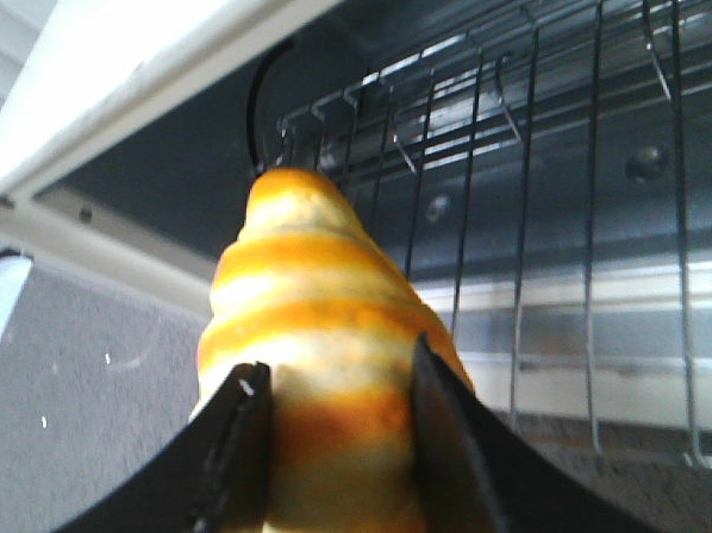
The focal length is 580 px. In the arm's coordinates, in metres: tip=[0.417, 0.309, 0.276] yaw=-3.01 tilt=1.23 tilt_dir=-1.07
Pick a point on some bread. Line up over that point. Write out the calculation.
Bread: pixel (311, 302)
Going straight down, the gripper lands at: (342, 405)
Gap right in the image ≈ 0.011 m (measured in the arm's xy plane; from this camera angle, the point appears left of the landing spot)
Gap up in the image ≈ 0.010 m
Image right, in the arm's axes = (cos(yaw), sin(yaw)) = (cos(-3.01), sin(-3.01)) = (-0.991, -0.131)
Image up, in the arm's axes = (-sin(yaw), cos(yaw)) = (0.131, -0.991)
Move = gap right · image right + gap up · image up = 0.011 · (-0.991, -0.131) + 0.010 · (0.131, -0.991) = (-0.010, -0.011) m
Goal = tip + move = (0.417, 0.309) + (-0.010, -0.011) = (0.407, 0.298) m
Length of the move = √((-0.010)² + (-0.011)²) = 0.015 m
Lined up before the move (within 0.02 m)? 0.015 < 0.02, so yes
